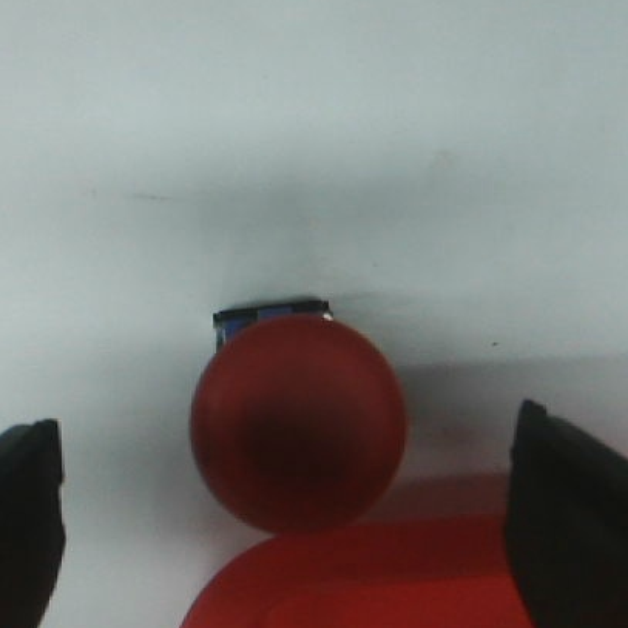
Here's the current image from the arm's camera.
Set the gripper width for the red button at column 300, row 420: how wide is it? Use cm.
3.9 centimetres
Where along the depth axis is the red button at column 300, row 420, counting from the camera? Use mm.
135 millimetres
